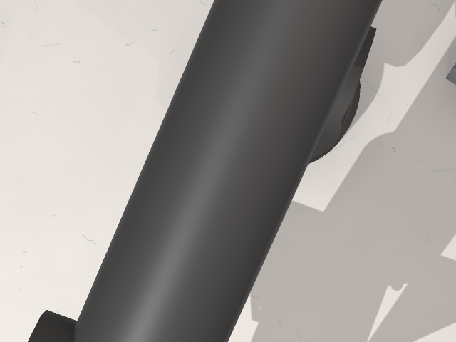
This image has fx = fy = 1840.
The point at (x=117, y=171) sits 1.24 m from the camera.
From the point at (x=426, y=183) to the point at (x=26, y=113) it is 0.28 m.
The point at (x=152, y=315) has a depth from the camera of 0.75 m.
Between the point at (x=134, y=278) and the point at (x=415, y=308), the one lying at greater depth is the point at (x=415, y=308).
